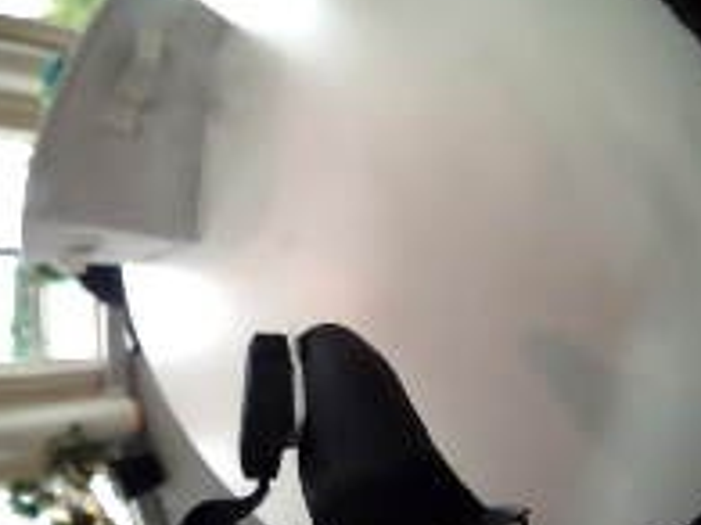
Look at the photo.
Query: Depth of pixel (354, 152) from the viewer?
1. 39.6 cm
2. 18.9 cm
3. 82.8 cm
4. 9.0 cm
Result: 2
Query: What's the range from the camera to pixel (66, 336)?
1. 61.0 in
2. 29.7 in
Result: 1
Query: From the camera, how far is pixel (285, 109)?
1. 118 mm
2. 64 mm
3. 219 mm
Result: 3
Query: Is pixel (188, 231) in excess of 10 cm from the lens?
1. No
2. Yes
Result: 2
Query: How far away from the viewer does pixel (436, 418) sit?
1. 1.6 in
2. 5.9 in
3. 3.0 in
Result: 2
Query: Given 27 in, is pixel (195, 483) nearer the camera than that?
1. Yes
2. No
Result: 2
